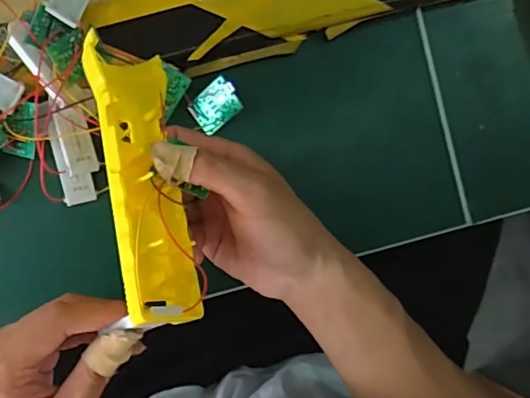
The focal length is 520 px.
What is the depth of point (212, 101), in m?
0.35
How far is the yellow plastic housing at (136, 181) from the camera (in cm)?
28.2
